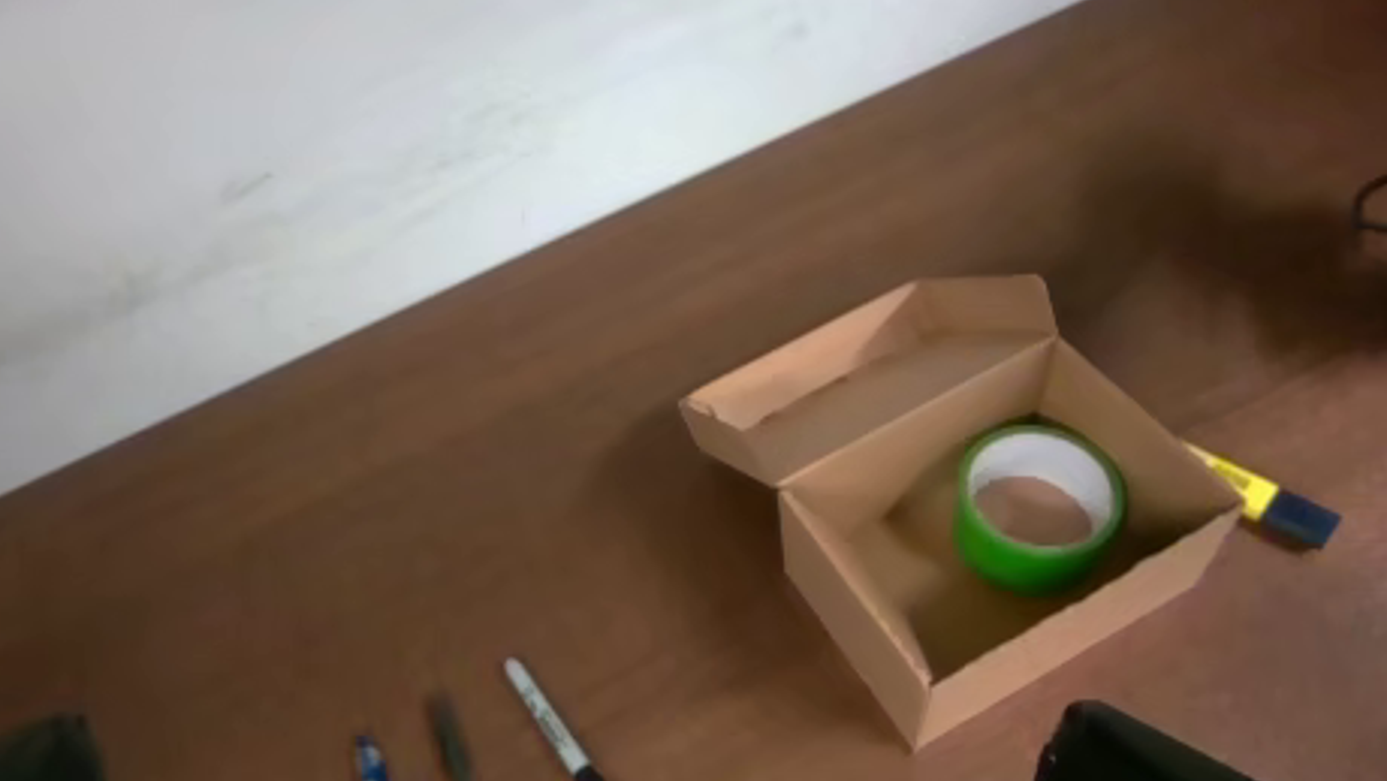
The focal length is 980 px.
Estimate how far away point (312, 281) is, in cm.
78.2
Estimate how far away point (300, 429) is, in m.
0.781
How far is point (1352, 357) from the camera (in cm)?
62.8
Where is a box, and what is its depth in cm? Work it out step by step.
Pixel: (842, 420)
Edge pixels: (801, 587), (1103, 378)
Apparent size = √((1103 - 801)² + (587 - 378)²) = 367 px
True size ≈ 20.6 cm
Depth = focal length × true size / apparent size = 980 × 20.6 / 367 = 55.0 cm
